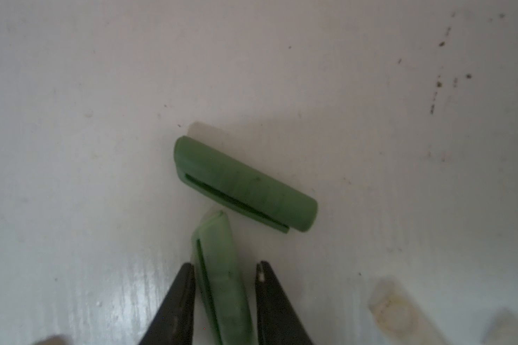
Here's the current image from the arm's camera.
what depth is the green cap at
[centimetres]
8.9

